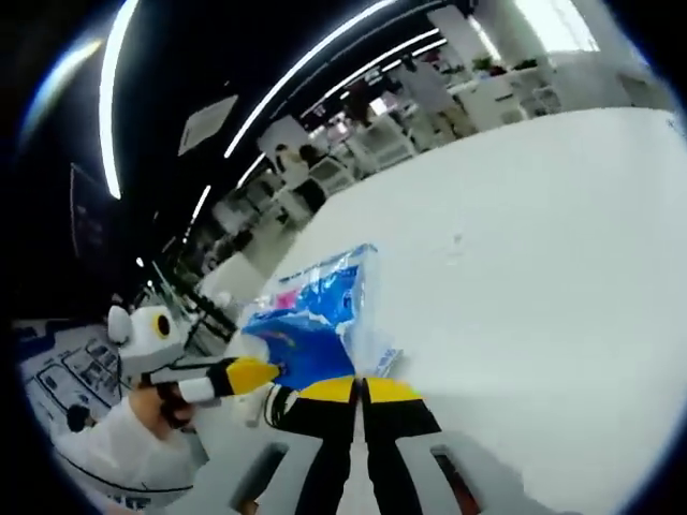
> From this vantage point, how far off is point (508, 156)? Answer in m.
0.445 m
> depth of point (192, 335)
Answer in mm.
610 mm
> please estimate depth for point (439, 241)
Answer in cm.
40.3 cm
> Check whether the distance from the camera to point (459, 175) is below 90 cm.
Yes
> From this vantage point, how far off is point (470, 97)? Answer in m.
1.866 m
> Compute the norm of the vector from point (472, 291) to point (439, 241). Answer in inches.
5.6 in
